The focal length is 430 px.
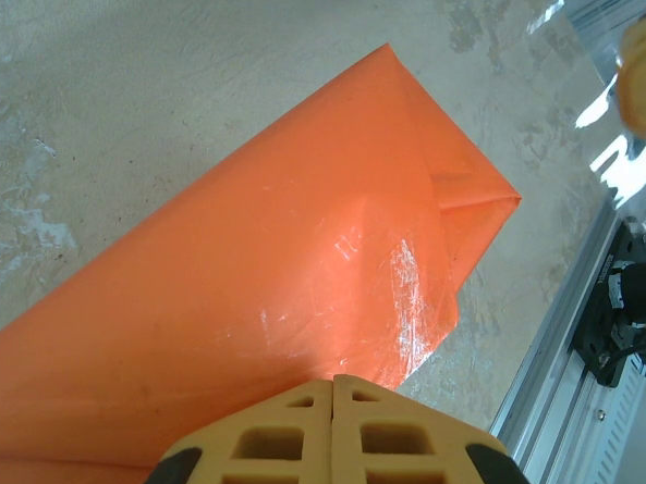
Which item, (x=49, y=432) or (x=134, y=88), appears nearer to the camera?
(x=49, y=432)

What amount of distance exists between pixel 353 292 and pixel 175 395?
0.04 m

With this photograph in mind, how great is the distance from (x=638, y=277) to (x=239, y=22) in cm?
42.7

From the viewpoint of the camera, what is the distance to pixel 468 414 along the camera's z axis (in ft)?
1.05

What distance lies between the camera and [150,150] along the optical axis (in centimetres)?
23.6

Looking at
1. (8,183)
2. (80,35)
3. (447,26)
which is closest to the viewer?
(8,183)

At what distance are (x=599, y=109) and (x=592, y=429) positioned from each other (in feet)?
1.21

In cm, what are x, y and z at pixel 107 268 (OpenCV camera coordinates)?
(-4.1, 0.5, 8.0)

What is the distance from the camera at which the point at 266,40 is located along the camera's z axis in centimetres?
28.5

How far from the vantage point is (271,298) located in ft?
0.29

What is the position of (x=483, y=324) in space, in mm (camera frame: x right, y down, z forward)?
(131, 67, 344)

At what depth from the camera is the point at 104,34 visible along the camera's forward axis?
233 millimetres

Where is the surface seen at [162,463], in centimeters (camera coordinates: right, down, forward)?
(-2.3, 3.2, 6.0)

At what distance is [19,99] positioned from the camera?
0.682 ft

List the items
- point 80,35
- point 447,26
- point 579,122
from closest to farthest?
point 80,35 → point 447,26 → point 579,122

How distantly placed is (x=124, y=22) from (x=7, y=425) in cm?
23.9

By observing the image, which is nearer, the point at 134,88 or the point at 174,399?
the point at 174,399

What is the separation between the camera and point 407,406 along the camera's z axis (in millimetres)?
76

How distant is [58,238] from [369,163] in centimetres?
17.3

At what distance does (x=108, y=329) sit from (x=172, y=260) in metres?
0.02

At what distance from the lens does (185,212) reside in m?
0.09

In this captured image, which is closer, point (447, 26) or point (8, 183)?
point (8, 183)

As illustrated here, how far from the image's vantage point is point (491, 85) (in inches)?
15.95
